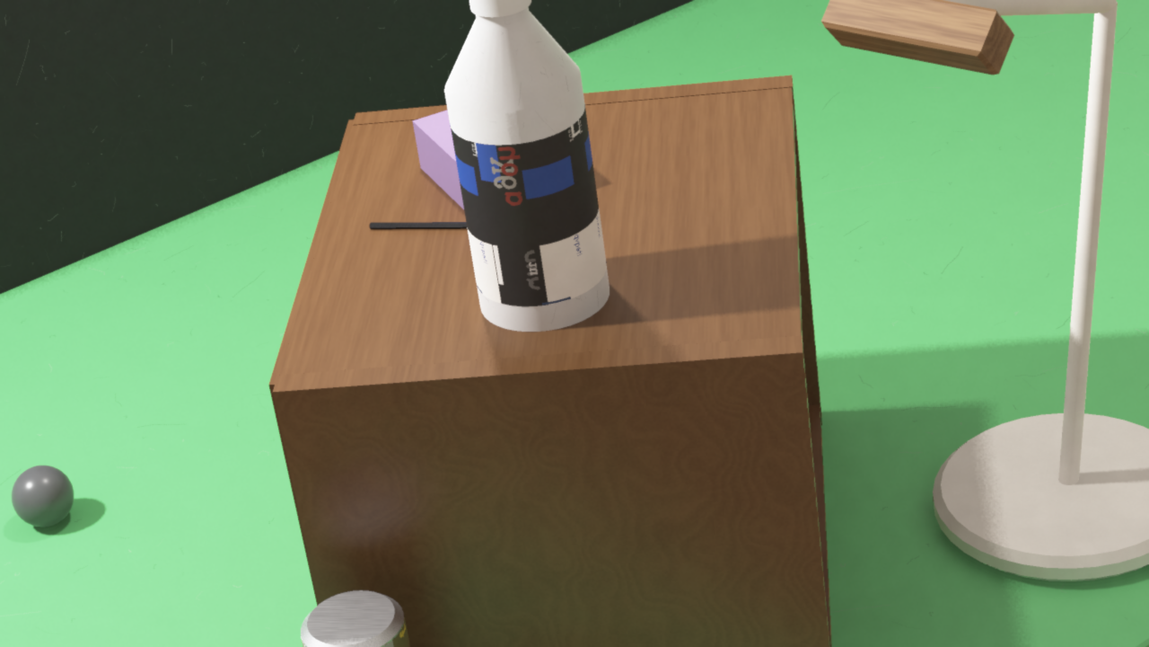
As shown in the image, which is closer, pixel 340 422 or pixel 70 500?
pixel 340 422

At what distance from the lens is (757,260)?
1.316 m

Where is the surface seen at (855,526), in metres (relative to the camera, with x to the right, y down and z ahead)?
(0.169, 0.122, 1.512)

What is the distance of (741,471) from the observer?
1.269 m

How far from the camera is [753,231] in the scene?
4.407 feet

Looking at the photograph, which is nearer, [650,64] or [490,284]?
[490,284]

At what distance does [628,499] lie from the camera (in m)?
1.282

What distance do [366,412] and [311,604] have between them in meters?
0.283

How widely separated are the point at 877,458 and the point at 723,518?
1.009ft

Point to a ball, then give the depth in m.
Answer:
(42, 495), 1.596 m

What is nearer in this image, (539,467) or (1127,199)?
(539,467)

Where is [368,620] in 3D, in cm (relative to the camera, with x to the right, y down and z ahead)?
(-10.4, 15.0, 126.6)

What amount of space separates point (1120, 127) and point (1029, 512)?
0.532 meters

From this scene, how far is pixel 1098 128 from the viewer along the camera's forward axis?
1408mm

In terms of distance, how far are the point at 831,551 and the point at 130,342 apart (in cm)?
58.5

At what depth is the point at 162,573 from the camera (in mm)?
1559

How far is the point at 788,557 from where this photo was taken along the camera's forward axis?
1.295m

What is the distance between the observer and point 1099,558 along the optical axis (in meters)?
1.429
